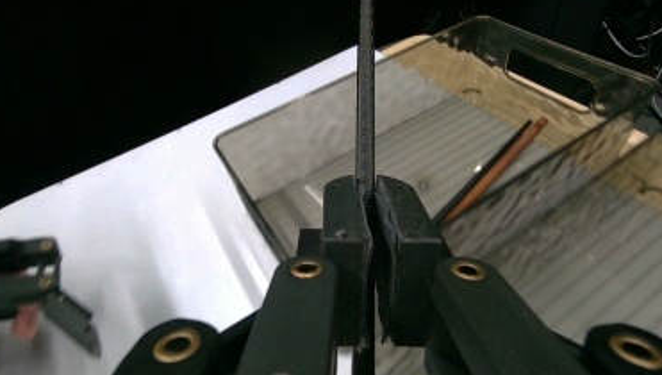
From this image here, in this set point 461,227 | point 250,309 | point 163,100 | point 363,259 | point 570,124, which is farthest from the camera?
point 163,100

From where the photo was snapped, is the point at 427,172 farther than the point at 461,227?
Yes

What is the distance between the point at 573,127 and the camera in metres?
0.32

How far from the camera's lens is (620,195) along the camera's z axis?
26.0cm

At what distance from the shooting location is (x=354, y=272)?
73mm

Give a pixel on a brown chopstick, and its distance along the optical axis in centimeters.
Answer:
(500, 166), 31.3 centimeters

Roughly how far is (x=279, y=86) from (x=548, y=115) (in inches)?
10.89

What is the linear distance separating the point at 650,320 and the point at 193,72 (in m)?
1.07

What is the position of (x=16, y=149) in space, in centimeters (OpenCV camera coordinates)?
(-74.6, -9.1, 90.3)

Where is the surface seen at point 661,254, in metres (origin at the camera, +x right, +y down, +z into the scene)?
(0.210, 0.042, 0.248)

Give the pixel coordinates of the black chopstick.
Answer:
(364, 72)

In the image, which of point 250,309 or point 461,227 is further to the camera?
point 250,309

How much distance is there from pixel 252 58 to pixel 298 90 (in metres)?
0.76

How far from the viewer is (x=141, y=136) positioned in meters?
1.06

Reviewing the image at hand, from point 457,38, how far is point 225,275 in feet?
0.92

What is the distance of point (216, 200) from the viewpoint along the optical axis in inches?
13.34

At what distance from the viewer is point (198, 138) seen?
40.2cm

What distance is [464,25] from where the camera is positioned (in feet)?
1.11

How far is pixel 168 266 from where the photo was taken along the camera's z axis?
299 mm
